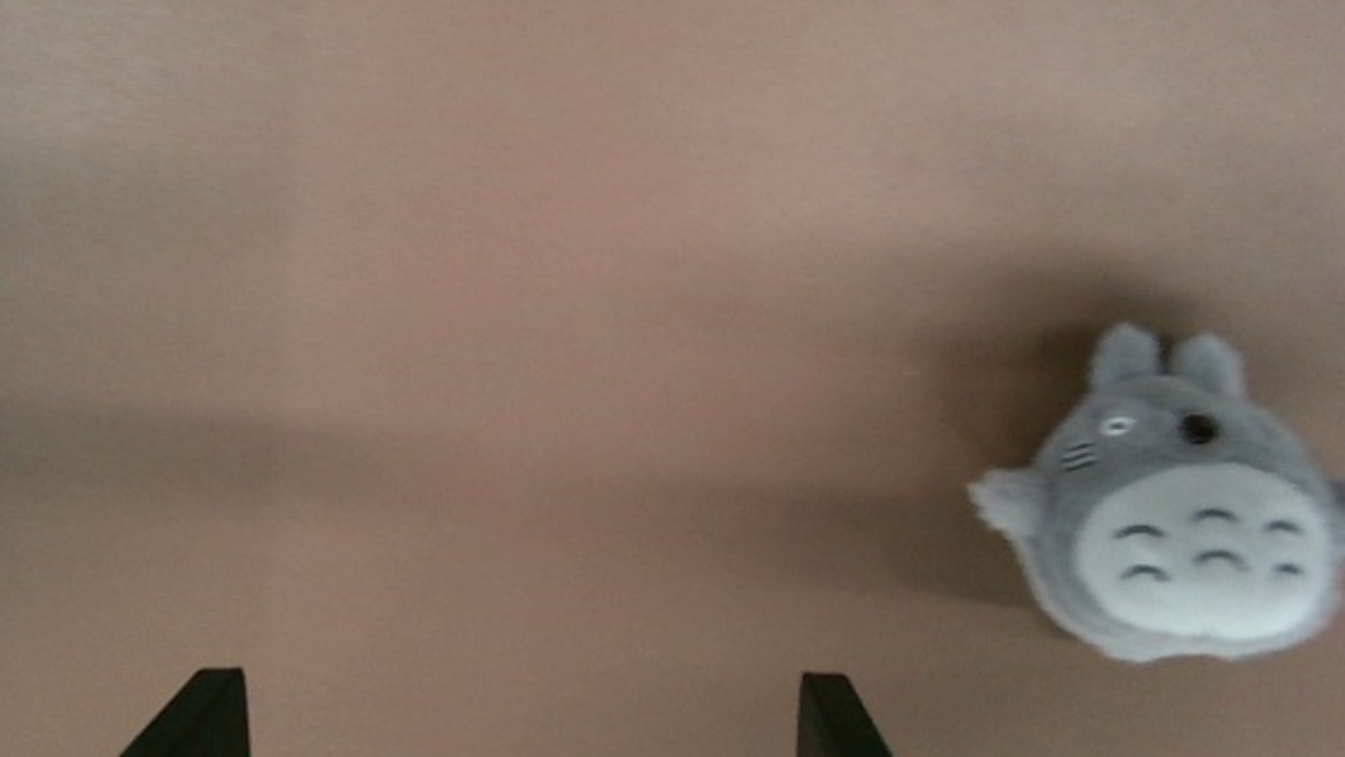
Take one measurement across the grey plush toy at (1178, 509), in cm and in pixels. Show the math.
Physical size ≈ 9.4 cm
Edges: (1048, 614), (1283, 425)
Apparent size = √((1283 − 1048)² + (614 − 425)²) = 302 px
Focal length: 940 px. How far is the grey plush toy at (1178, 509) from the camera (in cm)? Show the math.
Distance = focal length × physical size ÷ apparent size = 940 × 9.4 ÷ 302 = 29.3 cm
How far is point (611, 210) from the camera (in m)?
0.311
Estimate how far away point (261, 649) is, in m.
0.341
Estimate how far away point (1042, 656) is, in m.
0.357
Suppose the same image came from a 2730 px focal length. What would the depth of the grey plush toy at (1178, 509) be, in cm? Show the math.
Distance = focal length × physical size ÷ apparent size = 2730 × 9.4 ÷ 302 = 85.0 cm
